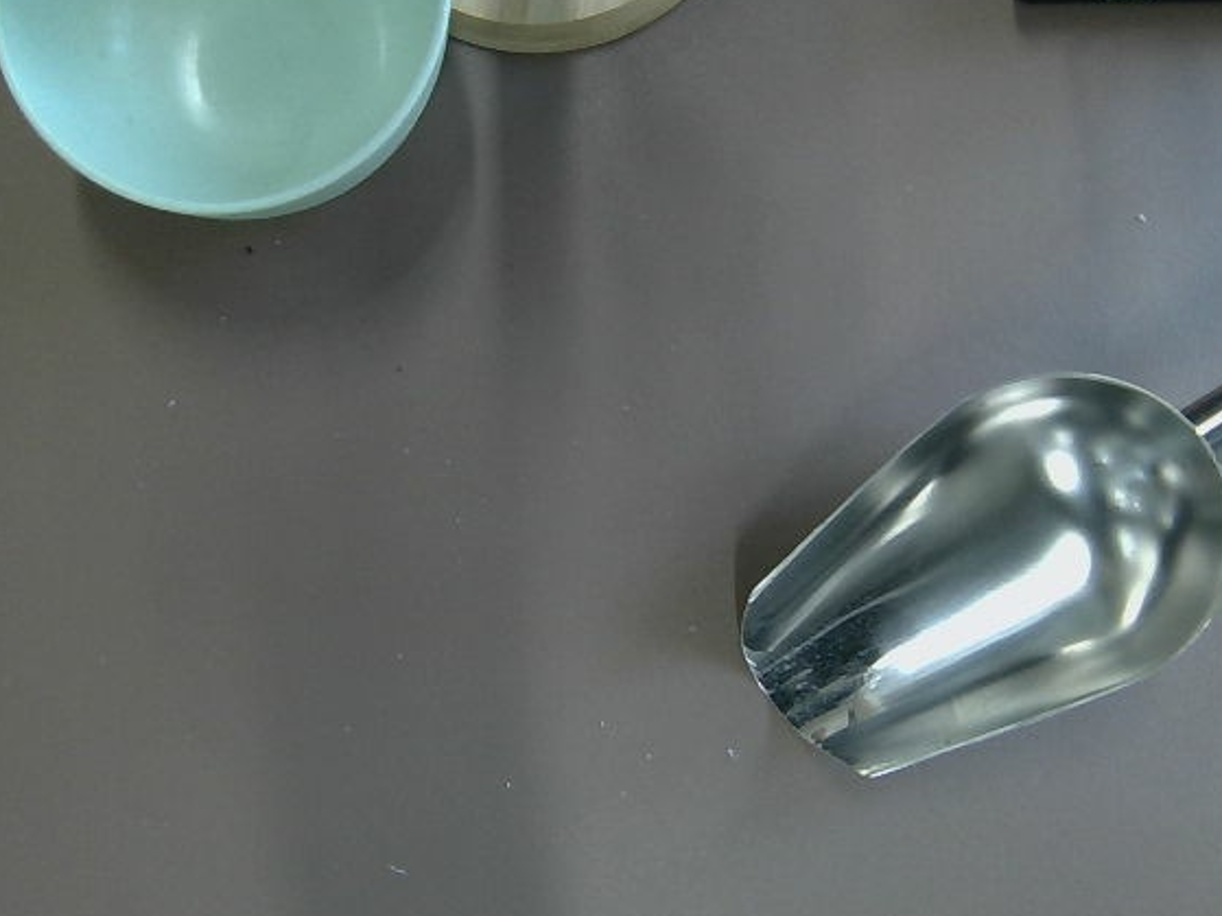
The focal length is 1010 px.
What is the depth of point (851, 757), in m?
0.329
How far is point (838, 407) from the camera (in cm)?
33.9
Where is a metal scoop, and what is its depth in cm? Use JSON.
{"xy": [1000, 576], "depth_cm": 31.3}
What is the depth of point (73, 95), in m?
0.306
